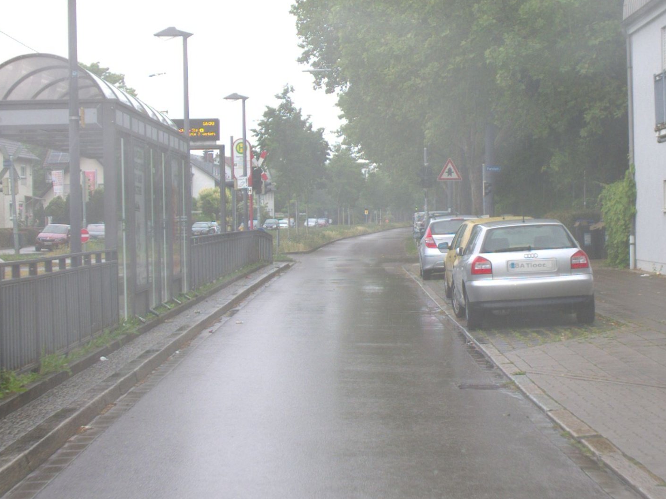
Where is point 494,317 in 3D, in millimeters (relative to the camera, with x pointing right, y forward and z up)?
(2139, 21287, -893)

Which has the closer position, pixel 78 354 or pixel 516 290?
pixel 78 354

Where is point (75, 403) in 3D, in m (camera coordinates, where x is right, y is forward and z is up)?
(-1.97, 12.35, -1.17)

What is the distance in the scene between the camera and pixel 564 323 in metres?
22.2

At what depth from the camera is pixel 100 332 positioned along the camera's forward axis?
15.6 metres

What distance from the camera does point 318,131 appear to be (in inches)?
2877

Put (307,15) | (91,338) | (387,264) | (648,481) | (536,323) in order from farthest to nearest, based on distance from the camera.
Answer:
1. (307,15)
2. (387,264)
3. (536,323)
4. (91,338)
5. (648,481)

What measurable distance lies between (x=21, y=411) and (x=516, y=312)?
35.2 feet

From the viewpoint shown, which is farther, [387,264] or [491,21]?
[387,264]

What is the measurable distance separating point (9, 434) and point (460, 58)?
113ft

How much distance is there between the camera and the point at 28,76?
2078cm

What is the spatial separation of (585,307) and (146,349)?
6.61 m

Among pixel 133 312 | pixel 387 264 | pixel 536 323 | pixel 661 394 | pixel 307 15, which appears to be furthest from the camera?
pixel 307 15

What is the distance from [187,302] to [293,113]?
50.3 metres

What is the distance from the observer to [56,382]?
12681 millimetres

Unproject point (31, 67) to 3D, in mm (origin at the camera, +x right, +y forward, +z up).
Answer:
(-3307, 17709, 1984)

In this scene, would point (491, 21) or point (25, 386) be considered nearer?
point (25, 386)

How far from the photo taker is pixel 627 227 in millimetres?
39165

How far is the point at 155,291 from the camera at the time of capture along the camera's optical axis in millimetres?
20334

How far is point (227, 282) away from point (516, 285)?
10382mm

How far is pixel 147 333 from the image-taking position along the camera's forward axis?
58.7 feet

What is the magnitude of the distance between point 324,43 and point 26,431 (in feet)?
205

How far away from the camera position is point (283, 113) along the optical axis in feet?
240
